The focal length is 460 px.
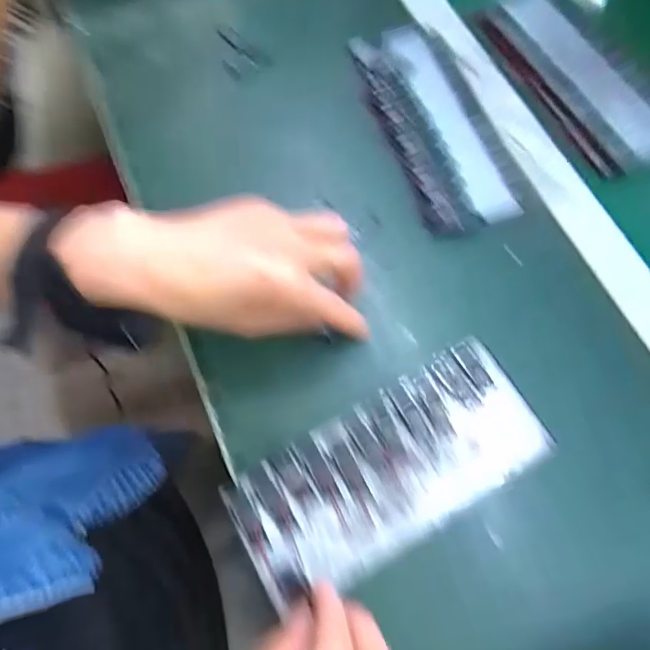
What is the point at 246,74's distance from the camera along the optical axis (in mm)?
461

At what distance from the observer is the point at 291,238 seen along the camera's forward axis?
0.877 feet

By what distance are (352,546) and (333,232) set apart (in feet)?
0.626

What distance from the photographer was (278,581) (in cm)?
27.4

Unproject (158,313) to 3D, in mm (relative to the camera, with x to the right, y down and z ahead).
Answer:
(-97, -7, 269)

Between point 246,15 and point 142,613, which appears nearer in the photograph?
point 142,613

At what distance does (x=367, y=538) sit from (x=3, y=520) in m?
0.197

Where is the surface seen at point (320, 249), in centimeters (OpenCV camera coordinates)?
(-0.3, -4.5, 27.6)

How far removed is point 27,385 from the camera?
0.994 meters

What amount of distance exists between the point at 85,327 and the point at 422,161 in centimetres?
27.8

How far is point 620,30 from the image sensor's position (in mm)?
615

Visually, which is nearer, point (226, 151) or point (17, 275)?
point (17, 275)

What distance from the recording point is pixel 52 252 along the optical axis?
24.8 cm

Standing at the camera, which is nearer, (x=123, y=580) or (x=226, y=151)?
(x=123, y=580)

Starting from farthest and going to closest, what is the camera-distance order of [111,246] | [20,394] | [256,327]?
1. [20,394]
2. [256,327]
3. [111,246]

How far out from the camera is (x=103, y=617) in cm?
35.0

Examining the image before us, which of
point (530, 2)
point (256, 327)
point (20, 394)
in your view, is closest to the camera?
point (256, 327)

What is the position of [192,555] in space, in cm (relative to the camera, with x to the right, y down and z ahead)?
(-11.1, 19.4, 38.8)

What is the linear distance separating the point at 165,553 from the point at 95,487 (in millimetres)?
80

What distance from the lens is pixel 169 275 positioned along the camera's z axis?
0.253 metres

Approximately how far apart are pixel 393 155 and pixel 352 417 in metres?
0.218

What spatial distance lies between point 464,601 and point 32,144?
2.237ft

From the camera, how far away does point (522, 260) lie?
35.1cm
